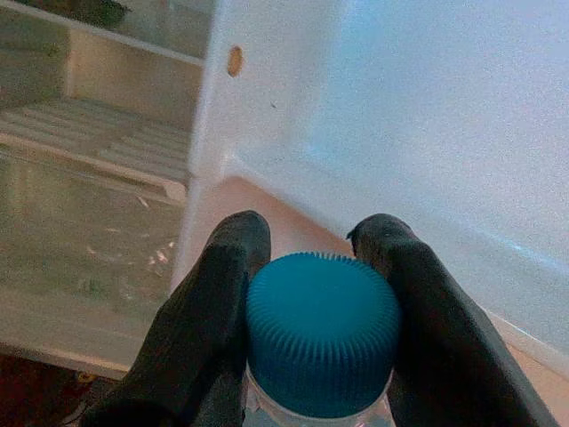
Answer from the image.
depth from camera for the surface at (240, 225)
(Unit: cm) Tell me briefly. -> The surface at (240, 225) sits 8.6 cm from the camera.
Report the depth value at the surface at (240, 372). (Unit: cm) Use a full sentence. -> The surface at (240, 372) has a depth from the camera of 6.4 cm.
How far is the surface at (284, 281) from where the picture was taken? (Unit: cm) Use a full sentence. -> In this image, the depth of the surface at (284, 281) is roughly 7.0 cm.
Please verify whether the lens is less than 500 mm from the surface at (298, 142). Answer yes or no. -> Yes
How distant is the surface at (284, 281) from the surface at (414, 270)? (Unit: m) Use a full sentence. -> A straight line from the surface at (414, 270) to the surface at (284, 281) would be 0.025 m long.
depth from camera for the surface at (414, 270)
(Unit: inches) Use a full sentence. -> From the viewpoint of this photo, the surface at (414, 270) is 2.7 in away.
